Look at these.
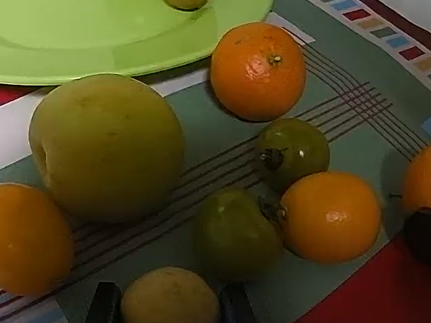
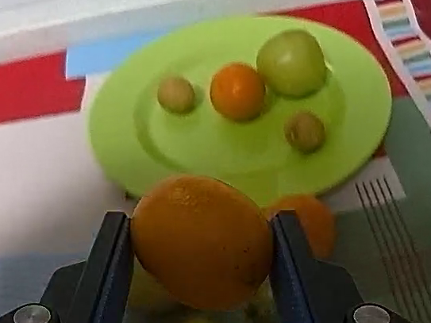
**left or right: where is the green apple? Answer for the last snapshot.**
right

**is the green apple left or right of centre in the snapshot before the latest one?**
left

